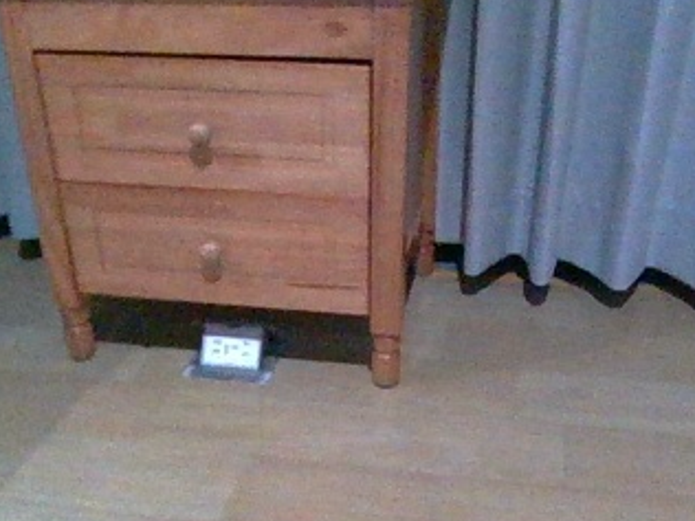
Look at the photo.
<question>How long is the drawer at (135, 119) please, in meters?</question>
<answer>0.355 m or so.</answer>
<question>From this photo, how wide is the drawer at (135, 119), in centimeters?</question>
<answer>roughly 13.4 cm</answer>
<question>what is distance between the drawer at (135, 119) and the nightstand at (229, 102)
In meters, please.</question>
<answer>~0.110 m</answer>
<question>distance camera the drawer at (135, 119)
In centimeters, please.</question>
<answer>Estimated at 94.5 cm.</answer>
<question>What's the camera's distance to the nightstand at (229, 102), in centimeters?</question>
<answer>Around 92.0 cm.</answer>
